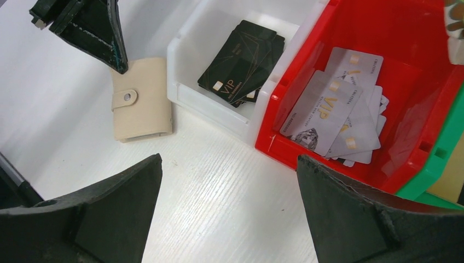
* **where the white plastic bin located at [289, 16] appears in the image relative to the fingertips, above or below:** above
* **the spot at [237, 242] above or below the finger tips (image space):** below
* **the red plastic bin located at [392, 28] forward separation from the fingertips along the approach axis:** 5.6 inches
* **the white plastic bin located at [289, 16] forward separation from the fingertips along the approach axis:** 8.6 inches
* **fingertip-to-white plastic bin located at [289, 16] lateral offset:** right: 3.0 inches
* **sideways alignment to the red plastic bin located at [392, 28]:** right: 6.2 inches
